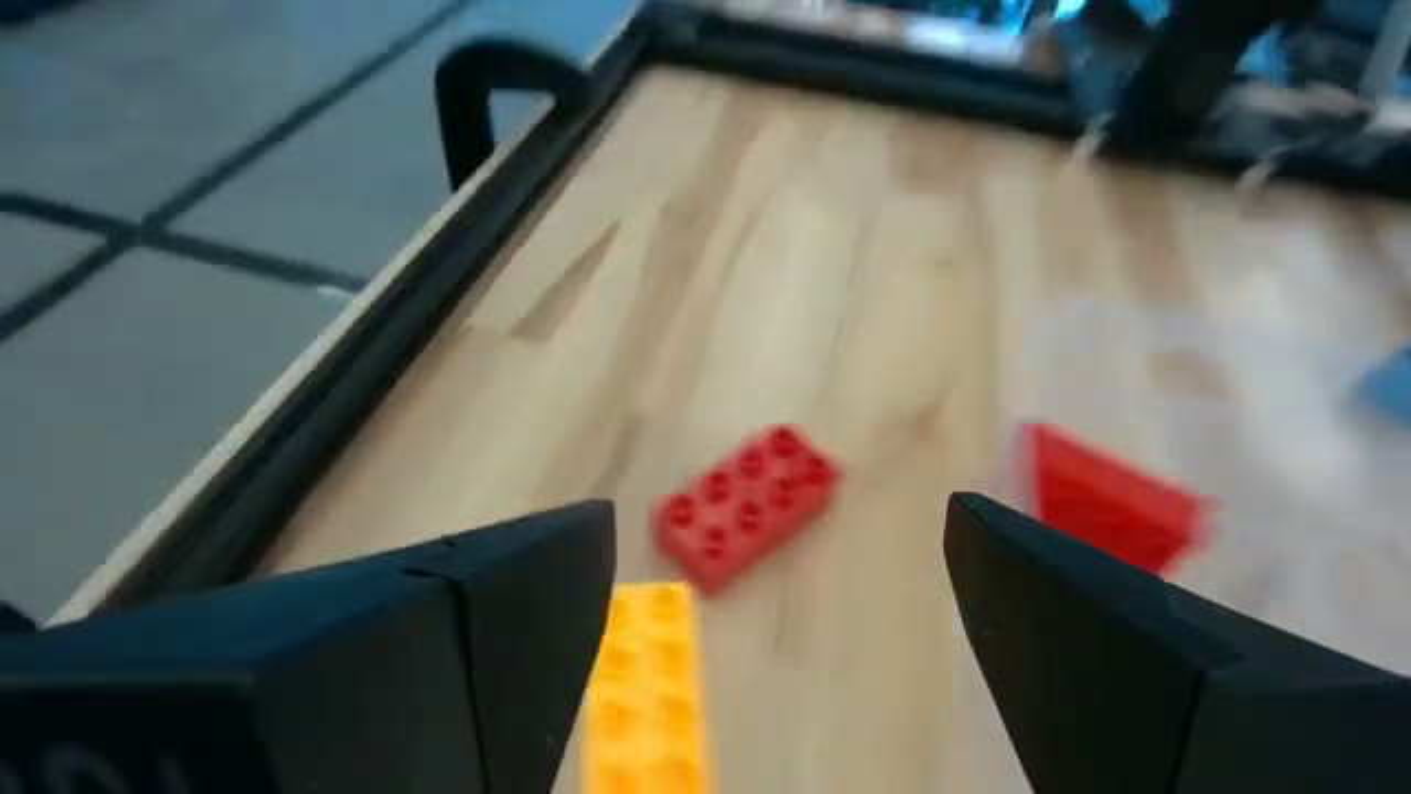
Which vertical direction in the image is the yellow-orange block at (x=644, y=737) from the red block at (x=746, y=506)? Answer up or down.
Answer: Down.
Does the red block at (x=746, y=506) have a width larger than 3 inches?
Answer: No.
